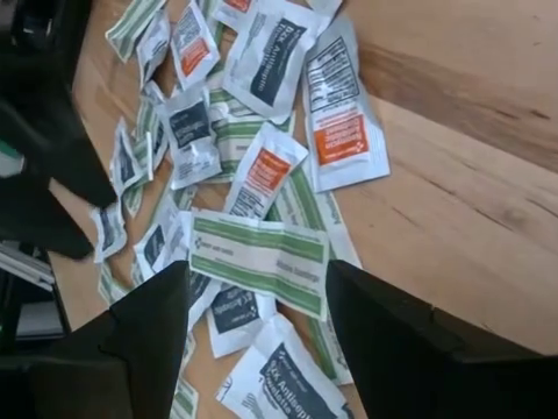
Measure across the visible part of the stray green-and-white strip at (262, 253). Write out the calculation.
Physical size ≈ 3.2 cm
Edge pixels: (255, 291), (269, 223)
Apparent size = √((269 - 255)² + (291 - 223)²) = 69 px
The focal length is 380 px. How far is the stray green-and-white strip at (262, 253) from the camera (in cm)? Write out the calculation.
Distance from the camera = focal length × physical size / apparent size = 380 × 3.2 / 69 = 17.6 cm
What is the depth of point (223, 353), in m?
0.192
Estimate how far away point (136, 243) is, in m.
0.278
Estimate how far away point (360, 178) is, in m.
0.140
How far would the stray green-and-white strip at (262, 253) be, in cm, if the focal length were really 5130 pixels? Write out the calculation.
Distance from the camera = focal length × physical size / apparent size = 5130 × 3.2 / 69 = 237.9 cm
